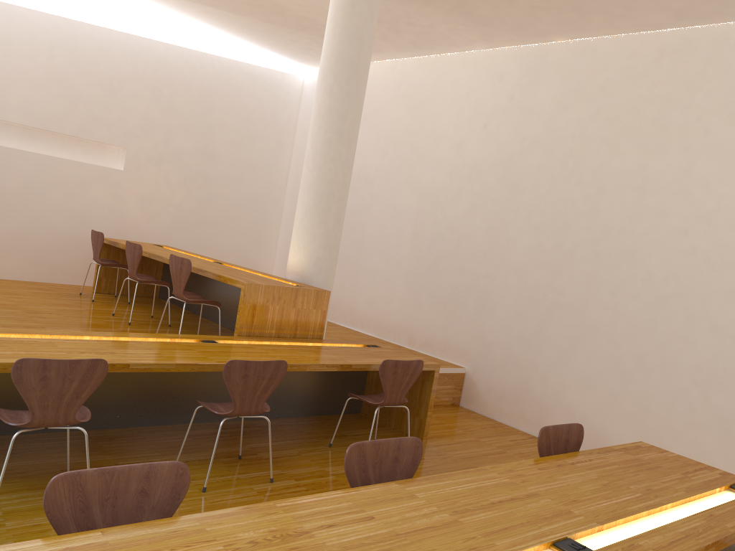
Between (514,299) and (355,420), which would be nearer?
(355,420)

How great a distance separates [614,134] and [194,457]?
404 centimetres

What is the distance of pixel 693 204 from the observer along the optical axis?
4684 mm

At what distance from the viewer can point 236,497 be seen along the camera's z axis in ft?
10.7

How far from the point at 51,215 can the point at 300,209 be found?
3269 millimetres

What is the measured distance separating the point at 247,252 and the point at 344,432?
4.41 metres

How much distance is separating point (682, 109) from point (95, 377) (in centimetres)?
444

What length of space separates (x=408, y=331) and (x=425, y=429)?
212 centimetres

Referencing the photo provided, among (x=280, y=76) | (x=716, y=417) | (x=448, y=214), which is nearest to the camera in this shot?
(x=716, y=417)

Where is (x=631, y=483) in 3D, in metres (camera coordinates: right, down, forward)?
(1.09, 0.86, 2.64)

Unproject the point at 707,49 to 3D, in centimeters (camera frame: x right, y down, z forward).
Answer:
(252, -168, 471)

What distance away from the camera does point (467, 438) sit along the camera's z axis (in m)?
5.09

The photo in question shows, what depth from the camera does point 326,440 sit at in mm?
4439

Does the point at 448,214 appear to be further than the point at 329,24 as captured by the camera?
Yes

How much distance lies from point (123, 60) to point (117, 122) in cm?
69

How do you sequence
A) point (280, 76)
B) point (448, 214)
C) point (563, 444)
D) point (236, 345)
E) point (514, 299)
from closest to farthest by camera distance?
point (563, 444) < point (236, 345) < point (514, 299) < point (448, 214) < point (280, 76)

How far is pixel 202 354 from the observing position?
3.70 m

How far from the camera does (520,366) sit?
18.6 ft

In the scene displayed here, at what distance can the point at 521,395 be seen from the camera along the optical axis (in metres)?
5.64

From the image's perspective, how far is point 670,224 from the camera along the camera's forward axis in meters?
4.80

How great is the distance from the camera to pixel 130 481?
5.72 ft

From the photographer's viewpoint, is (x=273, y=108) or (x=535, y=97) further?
(x=273, y=108)

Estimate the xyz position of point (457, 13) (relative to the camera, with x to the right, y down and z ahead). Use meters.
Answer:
(0.79, -2.29, 5.55)
